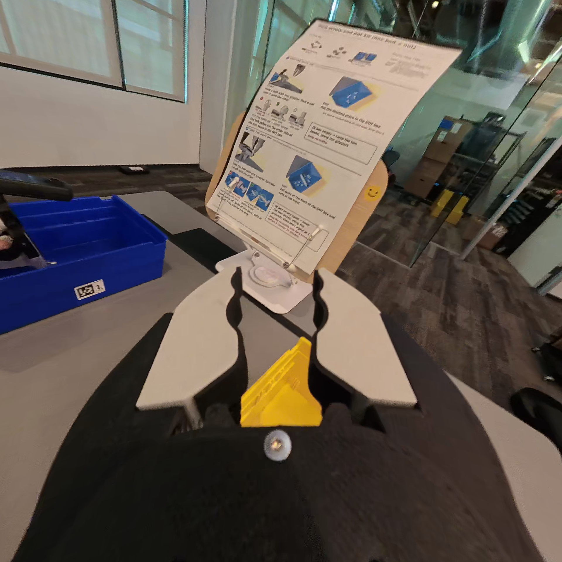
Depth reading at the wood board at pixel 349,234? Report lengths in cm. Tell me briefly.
39.4cm, roughly.
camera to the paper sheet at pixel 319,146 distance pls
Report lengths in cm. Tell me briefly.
Maybe 40.4cm.
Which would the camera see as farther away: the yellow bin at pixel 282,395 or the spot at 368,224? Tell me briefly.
The spot at 368,224.
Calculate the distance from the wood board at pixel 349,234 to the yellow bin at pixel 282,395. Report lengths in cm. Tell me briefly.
Approximately 28.7cm.
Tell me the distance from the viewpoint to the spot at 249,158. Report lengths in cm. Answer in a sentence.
The depth is 47.0cm.
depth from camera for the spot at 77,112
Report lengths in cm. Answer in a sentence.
Its depth is about 218.0cm.
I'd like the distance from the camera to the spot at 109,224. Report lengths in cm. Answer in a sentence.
That's 55.6cm.
